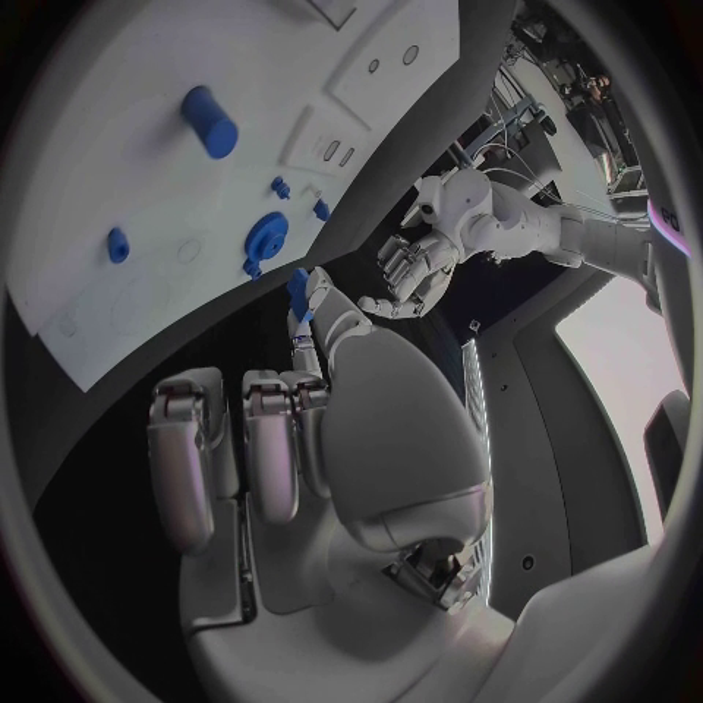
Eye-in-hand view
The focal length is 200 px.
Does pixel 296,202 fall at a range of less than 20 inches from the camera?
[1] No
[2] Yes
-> [2]
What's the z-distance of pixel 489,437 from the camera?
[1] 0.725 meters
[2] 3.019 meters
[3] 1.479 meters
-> [3]
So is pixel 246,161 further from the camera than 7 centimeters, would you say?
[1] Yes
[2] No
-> [1]
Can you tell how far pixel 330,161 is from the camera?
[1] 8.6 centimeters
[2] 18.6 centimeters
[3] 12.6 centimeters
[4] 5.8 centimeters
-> [2]
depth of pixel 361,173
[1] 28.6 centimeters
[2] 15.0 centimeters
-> [1]
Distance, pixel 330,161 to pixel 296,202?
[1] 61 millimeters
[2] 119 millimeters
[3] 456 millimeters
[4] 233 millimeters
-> [1]
